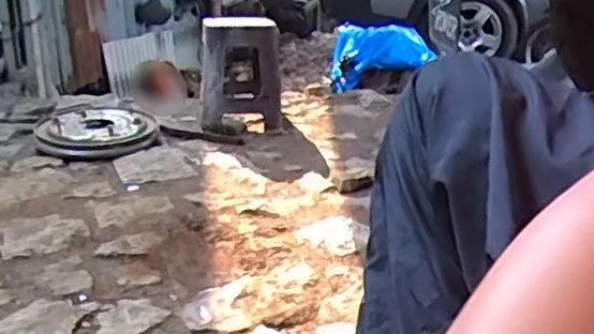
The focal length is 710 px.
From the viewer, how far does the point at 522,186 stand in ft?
1.525

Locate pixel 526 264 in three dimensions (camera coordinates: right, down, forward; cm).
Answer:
(10.2, 4.3, 31.5)

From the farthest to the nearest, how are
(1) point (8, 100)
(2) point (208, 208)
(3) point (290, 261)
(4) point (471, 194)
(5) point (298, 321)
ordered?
1. (1) point (8, 100)
2. (2) point (208, 208)
3. (3) point (290, 261)
4. (5) point (298, 321)
5. (4) point (471, 194)

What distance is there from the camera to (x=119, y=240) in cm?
131.5

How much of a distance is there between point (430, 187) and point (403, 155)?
5.2 cm

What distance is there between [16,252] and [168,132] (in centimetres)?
68.7

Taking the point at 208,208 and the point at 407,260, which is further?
the point at 208,208

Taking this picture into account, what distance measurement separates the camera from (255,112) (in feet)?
6.551

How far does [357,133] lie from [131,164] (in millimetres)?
691

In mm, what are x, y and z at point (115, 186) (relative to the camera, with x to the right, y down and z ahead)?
(-396, 43, 1535)

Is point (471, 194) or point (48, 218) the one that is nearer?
point (471, 194)

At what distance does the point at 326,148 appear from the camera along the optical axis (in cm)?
191.8

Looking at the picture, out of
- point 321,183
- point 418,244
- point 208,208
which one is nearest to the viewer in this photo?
point 418,244

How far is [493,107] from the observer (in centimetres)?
50.9

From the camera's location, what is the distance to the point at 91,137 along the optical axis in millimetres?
1698

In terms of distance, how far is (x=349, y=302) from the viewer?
1.147 metres

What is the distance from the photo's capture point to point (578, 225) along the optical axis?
1.024 feet

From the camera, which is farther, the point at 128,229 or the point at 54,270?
the point at 128,229

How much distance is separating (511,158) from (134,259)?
35.31 inches

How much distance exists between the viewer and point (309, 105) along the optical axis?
7.584 feet

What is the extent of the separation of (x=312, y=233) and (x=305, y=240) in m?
0.024

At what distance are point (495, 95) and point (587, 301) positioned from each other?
24.6 cm

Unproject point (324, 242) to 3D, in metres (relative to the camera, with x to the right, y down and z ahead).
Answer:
(0.051, 0.143, 1.334)
